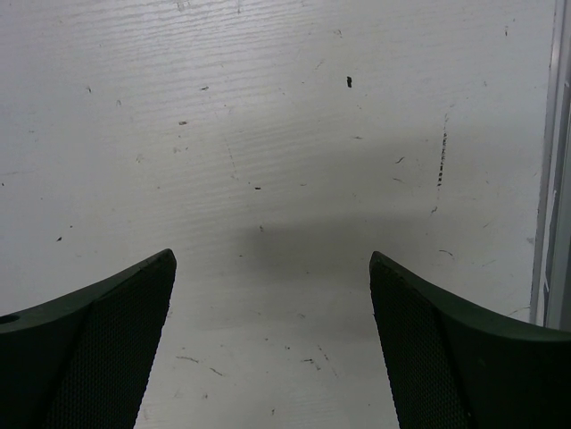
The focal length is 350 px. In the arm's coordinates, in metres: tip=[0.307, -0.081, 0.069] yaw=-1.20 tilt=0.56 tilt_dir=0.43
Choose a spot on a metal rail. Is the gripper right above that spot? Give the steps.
Metal rail: pixel (555, 161)
Where the gripper would land: (278, 215)
Gap right in the picture ≈ 0.152 m
Gap up in the picture ≈ 0.034 m
Picture right, in the arm's axes = (cos(yaw), sin(yaw)) = (cos(-1.20), sin(-1.20)) = (0.362, -0.932)
Picture up, in the arm's axes = (-sin(yaw), cos(yaw)) = (0.932, 0.362)
Move = gap right × picture right + gap up × picture up = 0.152 × (0.362, -0.932) + 0.034 × (0.932, 0.362) = (0.087, -0.129) m
Goal = tip + move = (0.307, -0.081) + (0.087, -0.129) = (0.394, -0.210) m
Length of the move = √(0.087² + (-0.129)²) = 0.156 m
Lined up (within 0.02 m)? 0.156 ≥ 0.02, so no
